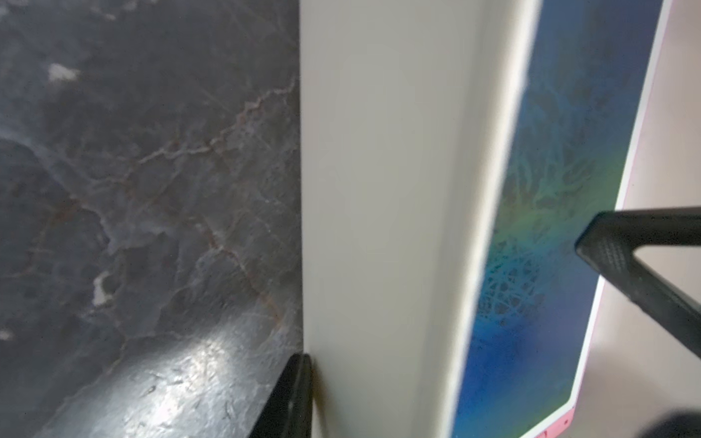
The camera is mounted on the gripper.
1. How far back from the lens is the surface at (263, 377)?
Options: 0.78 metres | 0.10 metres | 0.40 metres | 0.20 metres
0.10 metres
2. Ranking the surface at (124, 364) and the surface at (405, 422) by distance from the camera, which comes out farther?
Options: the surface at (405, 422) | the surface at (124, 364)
the surface at (124, 364)
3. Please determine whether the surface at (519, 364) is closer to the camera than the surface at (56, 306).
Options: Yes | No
No
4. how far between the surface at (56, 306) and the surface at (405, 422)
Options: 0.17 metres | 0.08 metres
0.08 metres
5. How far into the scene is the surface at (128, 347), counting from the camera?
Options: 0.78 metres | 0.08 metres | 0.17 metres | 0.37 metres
0.08 metres
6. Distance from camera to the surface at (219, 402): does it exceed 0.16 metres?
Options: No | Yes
No
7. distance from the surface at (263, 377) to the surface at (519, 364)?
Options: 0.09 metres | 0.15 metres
0.15 metres
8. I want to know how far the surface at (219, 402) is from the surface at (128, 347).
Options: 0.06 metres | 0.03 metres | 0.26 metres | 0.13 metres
0.03 metres
